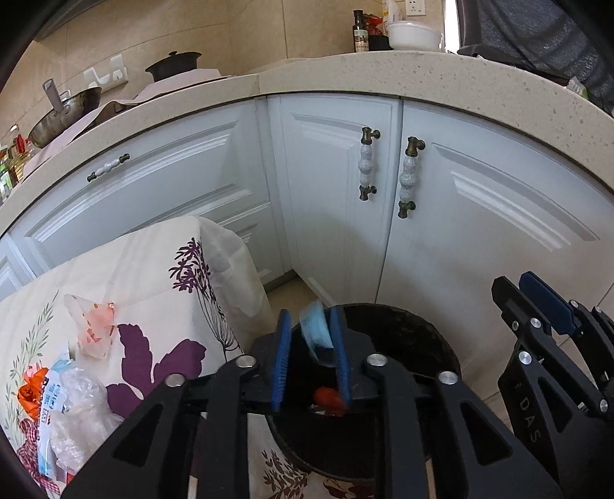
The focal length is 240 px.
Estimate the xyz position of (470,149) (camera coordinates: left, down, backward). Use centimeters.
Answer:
(-17.9, -12.1, -19.8)

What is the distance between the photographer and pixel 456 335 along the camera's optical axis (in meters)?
0.327

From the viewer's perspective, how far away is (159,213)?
0.495 meters

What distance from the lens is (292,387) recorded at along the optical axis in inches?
13.80

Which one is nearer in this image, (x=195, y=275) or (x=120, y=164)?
(x=195, y=275)

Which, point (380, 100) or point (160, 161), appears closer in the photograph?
point (380, 100)

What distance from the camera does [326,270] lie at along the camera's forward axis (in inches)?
25.81

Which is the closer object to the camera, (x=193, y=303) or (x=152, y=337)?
(x=152, y=337)

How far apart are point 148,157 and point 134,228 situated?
0.602 ft

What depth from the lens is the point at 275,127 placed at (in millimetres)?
526

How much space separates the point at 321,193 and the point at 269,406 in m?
0.475

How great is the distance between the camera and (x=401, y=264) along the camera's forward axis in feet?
1.275

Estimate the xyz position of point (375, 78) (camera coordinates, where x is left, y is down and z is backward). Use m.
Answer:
(-0.082, -0.225, -0.224)

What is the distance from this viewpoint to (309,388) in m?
0.365

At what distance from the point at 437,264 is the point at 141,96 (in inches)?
28.35

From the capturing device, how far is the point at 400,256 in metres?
0.382

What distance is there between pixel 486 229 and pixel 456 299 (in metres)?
0.126

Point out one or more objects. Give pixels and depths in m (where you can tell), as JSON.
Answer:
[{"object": "black round bin", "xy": [415, 338], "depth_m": 0.336}, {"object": "blurred light-blue wrapper", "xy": [316, 331], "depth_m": 0.108}, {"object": "pinkish clear wrapper", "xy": [94, 326]}, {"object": "floral cloth", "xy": [161, 276], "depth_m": 0.185}, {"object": "speckled countertop", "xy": [384, 73], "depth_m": 0.209}]
